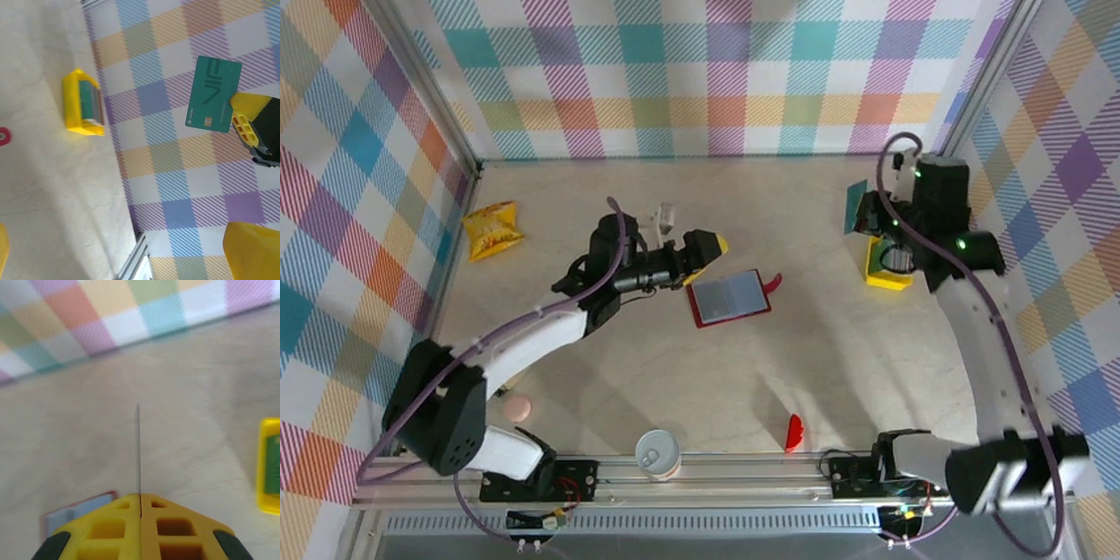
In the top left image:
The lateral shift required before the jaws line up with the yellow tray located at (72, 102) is eighty millimetres left.
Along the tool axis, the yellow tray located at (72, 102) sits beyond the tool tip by three hundred eighty-six millimetres.
